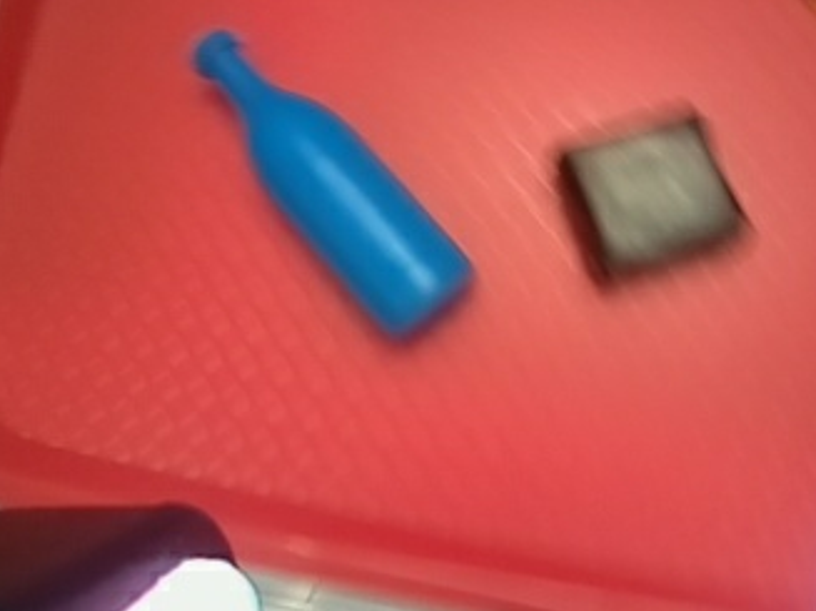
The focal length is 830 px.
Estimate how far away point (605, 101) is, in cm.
29.5
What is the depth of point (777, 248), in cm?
28.8
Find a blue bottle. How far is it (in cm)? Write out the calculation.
Position in the image: (330, 183)
Edges: (283, 208), (361, 141)
Apparent size = √((361 - 283)² + (208 - 141)²) = 103 px
Actual size ≈ 3.4 cm
Distance from the camera = focal length × actual size / apparent size = 830 × 3.4 / 103 = 27.4 cm
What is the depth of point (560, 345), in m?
0.282
